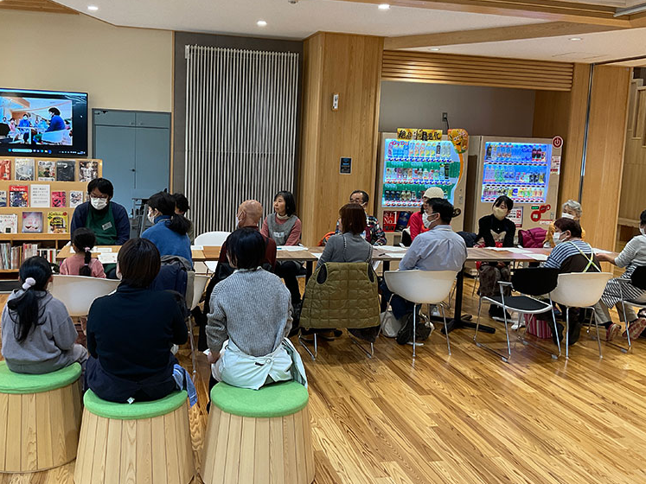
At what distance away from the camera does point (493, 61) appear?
27.9 ft

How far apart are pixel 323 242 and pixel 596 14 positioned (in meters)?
3.23

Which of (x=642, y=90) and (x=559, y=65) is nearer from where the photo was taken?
(x=559, y=65)

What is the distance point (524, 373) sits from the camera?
5026 mm

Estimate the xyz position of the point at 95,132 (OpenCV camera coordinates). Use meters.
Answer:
(-2.74, -1.32, 7.77)

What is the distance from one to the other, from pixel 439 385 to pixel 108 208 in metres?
3.09

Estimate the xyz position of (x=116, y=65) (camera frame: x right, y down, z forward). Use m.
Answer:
(-2.47, -2.12, 7.73)

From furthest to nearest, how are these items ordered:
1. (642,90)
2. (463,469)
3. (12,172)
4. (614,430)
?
(642,90), (12,172), (614,430), (463,469)

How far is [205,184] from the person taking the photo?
8.13 metres

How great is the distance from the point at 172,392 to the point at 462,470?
5.13 ft

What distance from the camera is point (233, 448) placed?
9.62 ft

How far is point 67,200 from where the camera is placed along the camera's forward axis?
745 centimetres

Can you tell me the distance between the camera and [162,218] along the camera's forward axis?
15.0 ft

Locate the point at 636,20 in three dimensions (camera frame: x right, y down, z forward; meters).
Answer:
(2.84, -2.01, 6.05)

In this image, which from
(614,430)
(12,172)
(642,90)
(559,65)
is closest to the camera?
(614,430)

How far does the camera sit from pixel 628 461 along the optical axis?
362 cm

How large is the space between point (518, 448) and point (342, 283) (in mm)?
1689

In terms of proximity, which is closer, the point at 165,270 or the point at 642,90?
the point at 165,270

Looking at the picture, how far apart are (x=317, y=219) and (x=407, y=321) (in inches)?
103

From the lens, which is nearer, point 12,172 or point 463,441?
point 463,441

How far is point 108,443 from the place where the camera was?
9.18 ft

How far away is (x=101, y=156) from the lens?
7.83 m

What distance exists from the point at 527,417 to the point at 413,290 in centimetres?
141
